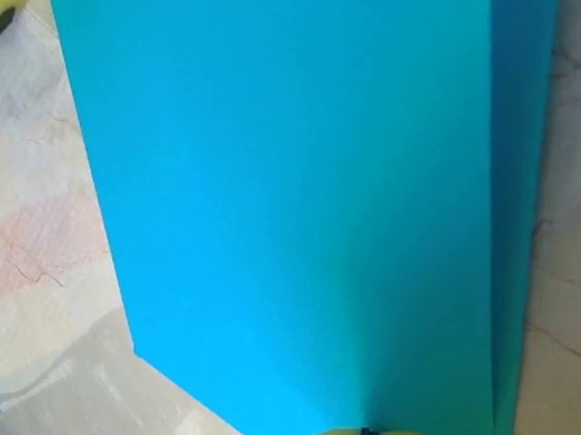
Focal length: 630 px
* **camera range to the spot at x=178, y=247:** 11.4cm
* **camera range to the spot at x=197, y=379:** 13.0cm
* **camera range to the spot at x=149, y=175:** 11.1cm
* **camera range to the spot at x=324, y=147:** 7.5cm
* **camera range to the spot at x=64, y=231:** 15.5cm
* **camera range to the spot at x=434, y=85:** 6.0cm
